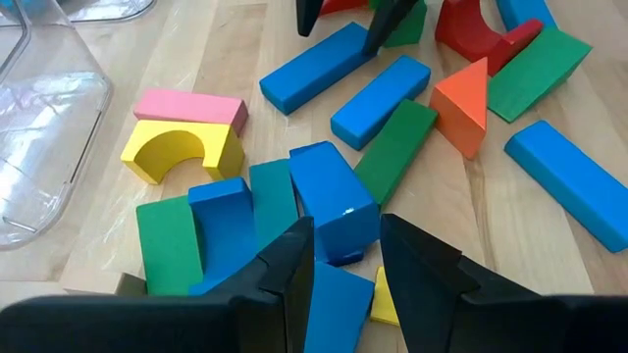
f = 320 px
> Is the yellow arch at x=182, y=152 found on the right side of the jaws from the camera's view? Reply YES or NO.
NO
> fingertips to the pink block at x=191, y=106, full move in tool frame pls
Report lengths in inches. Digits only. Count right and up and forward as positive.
-3.7, 1.2, 4.6
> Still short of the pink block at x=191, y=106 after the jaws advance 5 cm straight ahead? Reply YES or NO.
YES
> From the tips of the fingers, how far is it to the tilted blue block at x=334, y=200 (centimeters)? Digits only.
3.9
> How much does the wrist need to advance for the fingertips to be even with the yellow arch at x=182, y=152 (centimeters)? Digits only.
9.6
